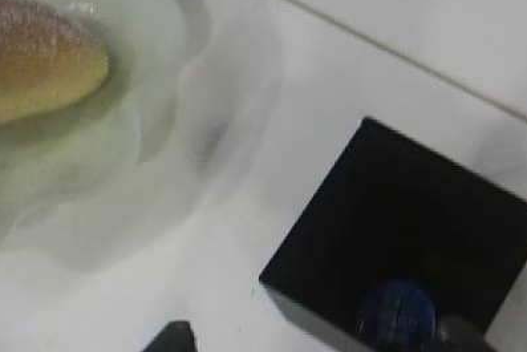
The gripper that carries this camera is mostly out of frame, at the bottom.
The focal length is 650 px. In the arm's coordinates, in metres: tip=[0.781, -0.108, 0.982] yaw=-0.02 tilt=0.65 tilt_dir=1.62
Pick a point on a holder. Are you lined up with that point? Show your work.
Holder: at (406, 241)
Where the gripper would land if lowered vertically: (323, 343)
Error right in the image ≈ 0.029 m
Error up in the image ≈ 0.033 m
Image right, in the arm's axes = (cos(yaw), sin(yaw)) = (cos(-0.02), sin(-0.02)) = (1.000, -0.020)
Image up, in the arm's axes = (-sin(yaw), cos(yaw)) = (0.020, 1.000)
Move = error right · image right + error up · image up = 0.029 · (1.000, -0.020) + 0.033 · (0.020, 1.000) = (0.030, 0.032) m
Goal = tip + move = (0.781, -0.108) + (0.030, 0.032) = (0.811, -0.076) m
Length of the move = √(0.030² + 0.032²) = 0.044 m
Lined up (within 0.02 m)? 0.044 ≥ 0.02, so no
